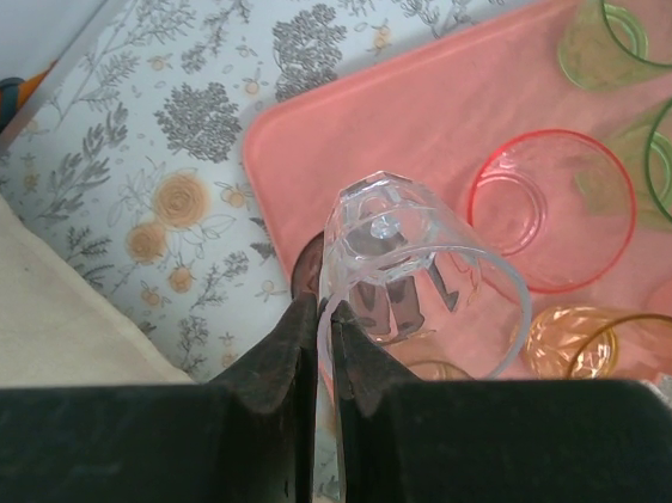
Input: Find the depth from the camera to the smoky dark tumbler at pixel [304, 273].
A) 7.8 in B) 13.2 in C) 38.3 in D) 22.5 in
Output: B
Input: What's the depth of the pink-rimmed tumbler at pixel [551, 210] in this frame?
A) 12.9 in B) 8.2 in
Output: A
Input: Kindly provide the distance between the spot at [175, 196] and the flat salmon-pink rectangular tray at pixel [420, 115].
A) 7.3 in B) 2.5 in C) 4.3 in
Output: A
